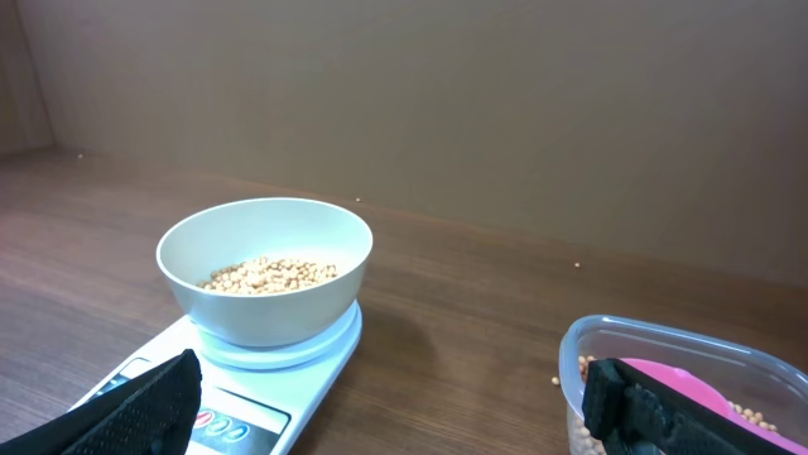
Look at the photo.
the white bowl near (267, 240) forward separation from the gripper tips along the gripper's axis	293 mm
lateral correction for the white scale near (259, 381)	left
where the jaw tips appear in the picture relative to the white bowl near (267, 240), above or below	below
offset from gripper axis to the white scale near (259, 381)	105 mm left; 158 mm down
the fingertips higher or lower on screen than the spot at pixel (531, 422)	higher
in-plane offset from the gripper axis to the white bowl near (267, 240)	135 mm left; 112 mm down
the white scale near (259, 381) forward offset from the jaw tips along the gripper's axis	154 mm
